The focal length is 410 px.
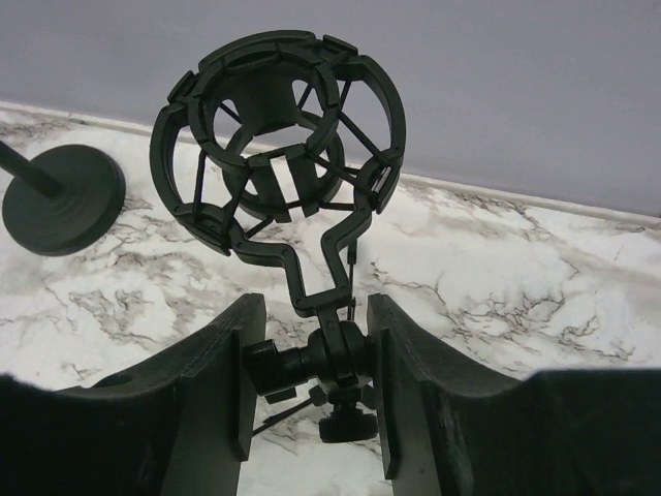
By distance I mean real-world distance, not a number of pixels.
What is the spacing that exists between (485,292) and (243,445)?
0.246 meters

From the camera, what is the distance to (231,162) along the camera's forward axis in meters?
0.132

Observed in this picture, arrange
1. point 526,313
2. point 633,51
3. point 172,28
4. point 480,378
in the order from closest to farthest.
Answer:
1. point 480,378
2. point 633,51
3. point 172,28
4. point 526,313

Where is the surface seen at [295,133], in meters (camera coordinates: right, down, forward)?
(-0.034, -0.105, 0.366)

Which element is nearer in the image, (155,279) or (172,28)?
(172,28)

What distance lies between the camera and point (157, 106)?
37.6 centimetres

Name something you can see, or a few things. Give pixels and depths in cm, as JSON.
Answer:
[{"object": "empty mount", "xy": [274, 50], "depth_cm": 14.5}]

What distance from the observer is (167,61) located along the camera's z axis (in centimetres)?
31.4

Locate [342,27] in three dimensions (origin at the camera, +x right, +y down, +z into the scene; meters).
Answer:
(0.006, -0.136, 0.246)

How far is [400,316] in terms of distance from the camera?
114mm

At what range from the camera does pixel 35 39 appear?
1.081 ft

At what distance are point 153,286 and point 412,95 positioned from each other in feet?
0.837

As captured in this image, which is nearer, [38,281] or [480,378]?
[480,378]

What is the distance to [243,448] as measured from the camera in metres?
0.114

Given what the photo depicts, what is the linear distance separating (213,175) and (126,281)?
0.392 ft

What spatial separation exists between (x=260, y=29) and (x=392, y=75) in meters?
0.092

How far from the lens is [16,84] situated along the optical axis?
399 millimetres

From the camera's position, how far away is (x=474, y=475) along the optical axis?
5.3 cm
